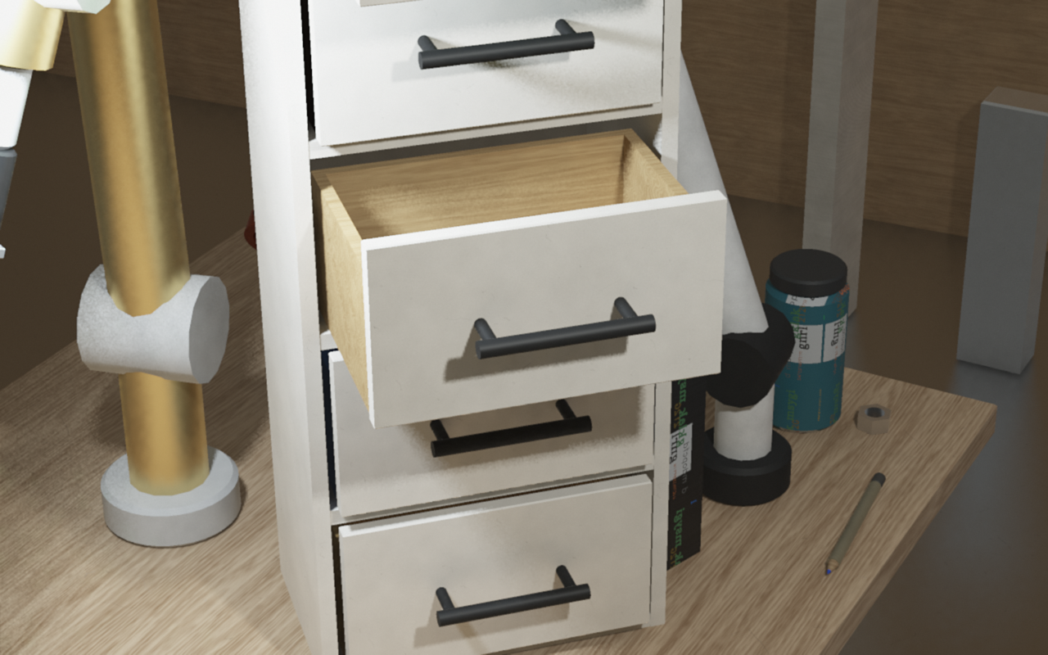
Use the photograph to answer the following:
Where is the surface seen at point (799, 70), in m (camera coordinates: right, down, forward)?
(0.524, -0.490, 4.261)

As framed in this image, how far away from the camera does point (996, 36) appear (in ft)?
13.344

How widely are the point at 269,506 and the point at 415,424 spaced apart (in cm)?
33.3

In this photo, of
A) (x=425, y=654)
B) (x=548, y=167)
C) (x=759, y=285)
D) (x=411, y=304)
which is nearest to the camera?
(x=411, y=304)

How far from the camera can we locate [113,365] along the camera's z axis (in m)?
1.660

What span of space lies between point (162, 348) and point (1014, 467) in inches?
86.07

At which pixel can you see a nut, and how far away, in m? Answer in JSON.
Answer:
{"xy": [874, 419], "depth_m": 1.845}

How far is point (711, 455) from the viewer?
1.757 meters

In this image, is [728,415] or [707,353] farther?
[728,415]

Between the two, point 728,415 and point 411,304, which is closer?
point 411,304

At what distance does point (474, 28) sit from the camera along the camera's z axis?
134.9 cm

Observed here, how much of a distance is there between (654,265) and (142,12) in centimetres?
42.6

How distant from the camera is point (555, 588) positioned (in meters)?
1.562

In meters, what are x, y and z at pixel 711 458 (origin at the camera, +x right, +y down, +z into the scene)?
(0.147, 0.102, 1.754)

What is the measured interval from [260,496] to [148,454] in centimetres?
11.6

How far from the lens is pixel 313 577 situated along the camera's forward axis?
1.528 meters

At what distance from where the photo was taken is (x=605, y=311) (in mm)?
1332

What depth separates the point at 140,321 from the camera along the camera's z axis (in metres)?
1.636
